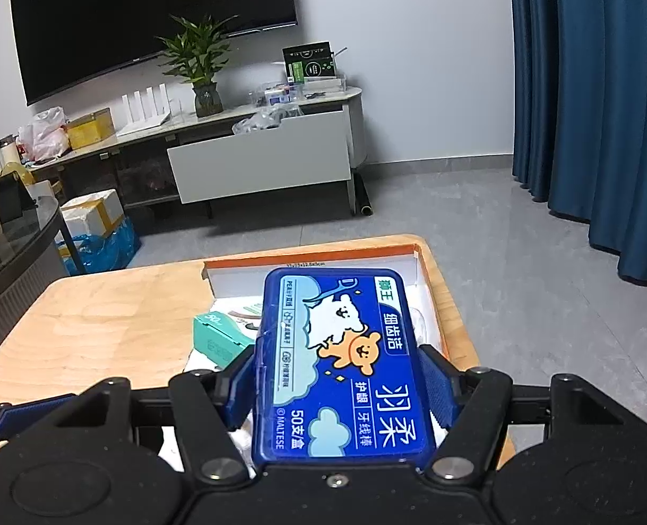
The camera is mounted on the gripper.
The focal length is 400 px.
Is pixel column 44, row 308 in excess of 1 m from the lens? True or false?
False.
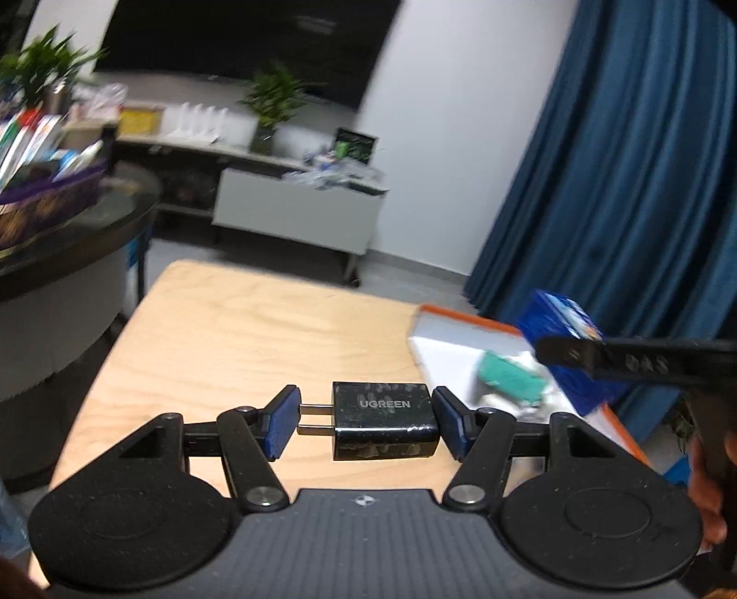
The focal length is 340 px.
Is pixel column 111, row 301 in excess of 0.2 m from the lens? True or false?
True.
